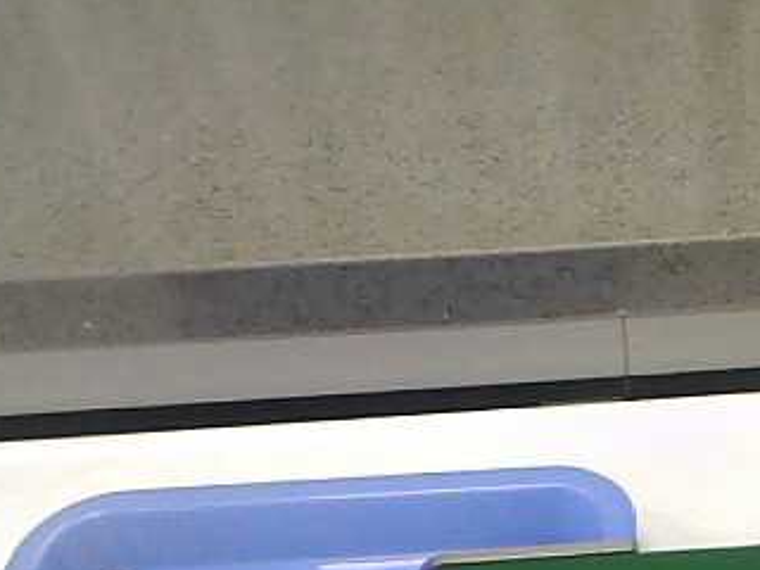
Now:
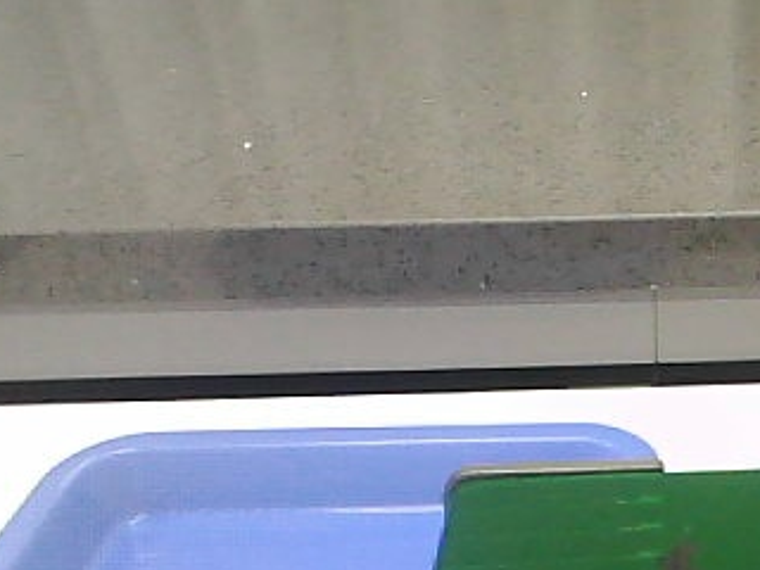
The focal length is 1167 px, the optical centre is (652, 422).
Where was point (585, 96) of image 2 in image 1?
[543, 82]
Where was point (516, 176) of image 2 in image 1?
[475, 194]
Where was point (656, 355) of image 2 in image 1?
[625, 369]
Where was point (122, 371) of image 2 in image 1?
[83, 407]
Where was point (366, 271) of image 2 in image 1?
[327, 306]
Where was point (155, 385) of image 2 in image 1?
[119, 419]
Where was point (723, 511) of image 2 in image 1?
out of view
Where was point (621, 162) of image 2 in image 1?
[583, 172]
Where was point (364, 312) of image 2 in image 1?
[327, 343]
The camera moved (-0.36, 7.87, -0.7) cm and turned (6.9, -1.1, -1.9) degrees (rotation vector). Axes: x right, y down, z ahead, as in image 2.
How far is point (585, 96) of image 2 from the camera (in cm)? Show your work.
Same point in image 1: (543, 82)
Lens distortion: small
Without the rotation = (543, 82) rotated by (-6.9, 1.1, 1.9) degrees = (577, 227)
Shift in y = 227 - 96 = 131 px
Pixels from centre = 227 - 422 = -195 px
Depth = (focal length * move down - pixels from centre * move ahead) / shift = (1167 * 7.87 - (-195) * (-0.7)) / 131 = (9184.29 - 136.5) / 131 = 9047.79 / 131 = 69.1 cm
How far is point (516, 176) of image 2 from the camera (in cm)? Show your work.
Same point in image 1: (475, 194)
Lens distortion: small
Without the rotation = (475, 194) rotated by (-6.9, 1.1, 1.9) degrees = (506, 332)
Shift in y = 332 - 176 = 156 px
Pixels from centre = 332 - 422 = -90 px
Depth = (focal length * move down - pixels from centre * move ahead) / shift = (1167 * 7.87 - (-90) * (-0.7)) / 156 = (9184.29 - 63) / 156 = 9121.29 / 156 = 58.5 cm
